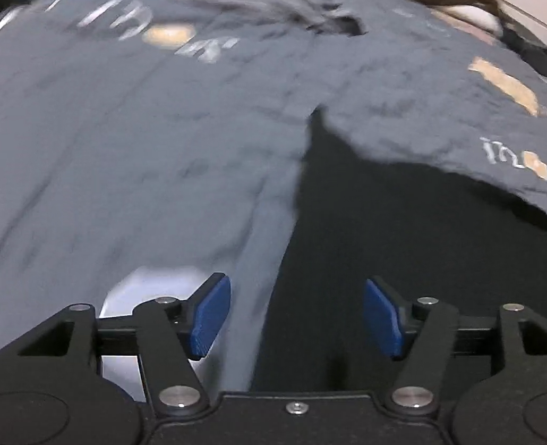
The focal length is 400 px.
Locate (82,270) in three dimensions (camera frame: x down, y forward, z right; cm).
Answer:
(3.2, 22.7, -11.9)

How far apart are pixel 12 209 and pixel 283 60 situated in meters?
0.389

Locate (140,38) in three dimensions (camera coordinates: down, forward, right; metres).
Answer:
(-0.227, 0.443, -0.171)

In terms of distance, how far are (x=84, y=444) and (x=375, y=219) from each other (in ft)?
0.926

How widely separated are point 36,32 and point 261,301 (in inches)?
16.29

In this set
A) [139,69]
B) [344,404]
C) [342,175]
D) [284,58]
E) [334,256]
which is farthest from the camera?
[284,58]

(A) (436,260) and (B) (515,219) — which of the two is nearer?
(A) (436,260)

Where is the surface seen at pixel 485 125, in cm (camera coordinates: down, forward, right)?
(-14.7, 55.1, 33.2)

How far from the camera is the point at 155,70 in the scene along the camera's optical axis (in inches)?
15.88

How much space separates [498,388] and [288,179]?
28.4 cm

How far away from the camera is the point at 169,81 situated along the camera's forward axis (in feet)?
1.294

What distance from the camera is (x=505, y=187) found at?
435 millimetres

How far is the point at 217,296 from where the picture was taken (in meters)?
0.127

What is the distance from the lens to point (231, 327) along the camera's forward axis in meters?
0.231

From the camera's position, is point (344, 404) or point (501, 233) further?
point (501, 233)

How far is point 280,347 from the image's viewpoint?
223 mm

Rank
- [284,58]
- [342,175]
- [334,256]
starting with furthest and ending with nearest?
[284,58]
[342,175]
[334,256]

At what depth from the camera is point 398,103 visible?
1.651 ft

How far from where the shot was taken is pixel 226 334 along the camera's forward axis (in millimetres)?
227

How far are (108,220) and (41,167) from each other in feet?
0.258

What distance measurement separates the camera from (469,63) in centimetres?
79.0

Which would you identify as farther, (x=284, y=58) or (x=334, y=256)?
(x=284, y=58)
